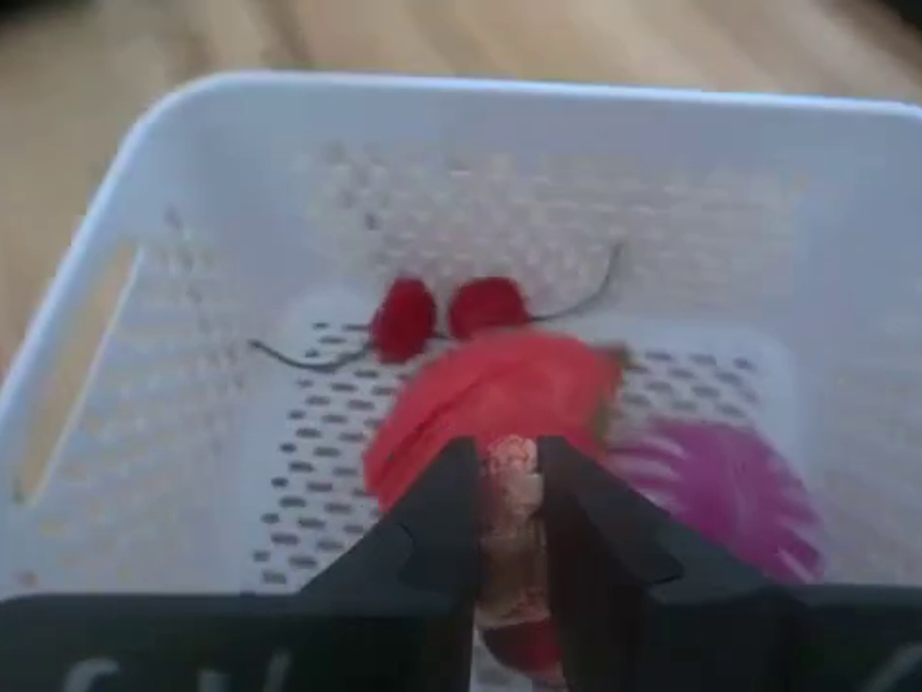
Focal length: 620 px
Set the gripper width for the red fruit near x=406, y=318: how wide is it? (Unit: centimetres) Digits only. 1.9
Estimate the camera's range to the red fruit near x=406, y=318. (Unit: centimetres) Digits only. 20.0
